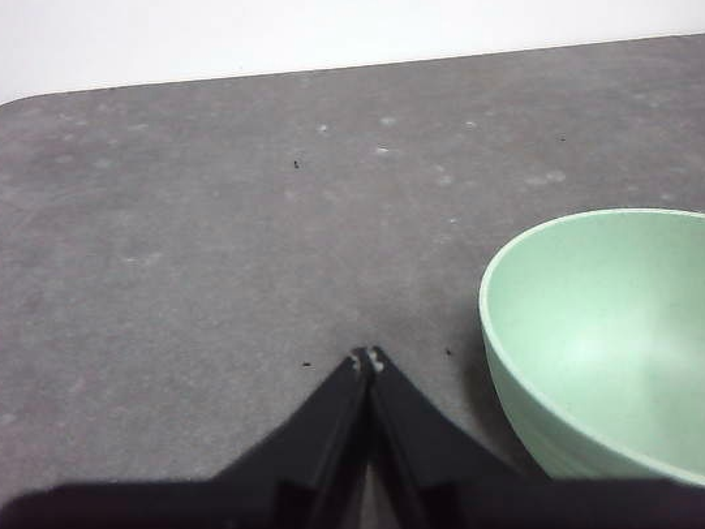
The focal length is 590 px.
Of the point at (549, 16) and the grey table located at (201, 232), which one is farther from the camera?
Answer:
The point at (549, 16)
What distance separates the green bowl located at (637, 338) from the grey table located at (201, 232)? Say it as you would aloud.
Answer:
Twenty-nine centimetres
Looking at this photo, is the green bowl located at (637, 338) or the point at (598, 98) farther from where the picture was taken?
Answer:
The point at (598, 98)
